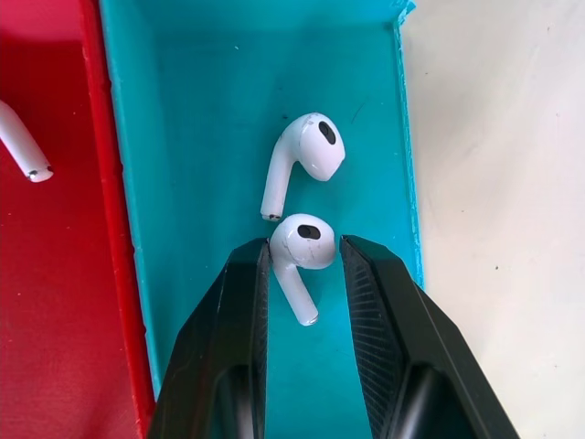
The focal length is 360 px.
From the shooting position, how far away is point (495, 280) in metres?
0.133

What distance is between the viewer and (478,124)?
0.419 ft

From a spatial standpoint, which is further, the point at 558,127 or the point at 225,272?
the point at 558,127

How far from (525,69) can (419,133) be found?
0.047 metres

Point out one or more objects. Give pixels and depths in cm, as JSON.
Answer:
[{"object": "earbuds", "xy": [298, 249], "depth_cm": 9.7}, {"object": "blue tray", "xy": [184, 109], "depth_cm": 11.4}]

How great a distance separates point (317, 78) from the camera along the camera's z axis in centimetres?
11.7

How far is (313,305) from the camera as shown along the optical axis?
10.7 cm

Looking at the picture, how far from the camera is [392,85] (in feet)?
0.394

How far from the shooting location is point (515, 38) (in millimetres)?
127

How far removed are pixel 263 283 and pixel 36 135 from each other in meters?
0.092

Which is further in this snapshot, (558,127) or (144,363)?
(558,127)

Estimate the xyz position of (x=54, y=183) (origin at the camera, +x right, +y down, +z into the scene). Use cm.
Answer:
(-7.5, -1.2, 11.5)

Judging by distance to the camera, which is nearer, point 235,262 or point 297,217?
point 235,262

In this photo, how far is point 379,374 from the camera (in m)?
0.069

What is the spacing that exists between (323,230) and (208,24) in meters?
0.070

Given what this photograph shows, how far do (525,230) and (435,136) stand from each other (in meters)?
0.051

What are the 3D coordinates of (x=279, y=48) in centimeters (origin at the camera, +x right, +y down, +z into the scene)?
(-0.2, -5.5, 11.5)

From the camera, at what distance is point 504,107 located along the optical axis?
0.129 m
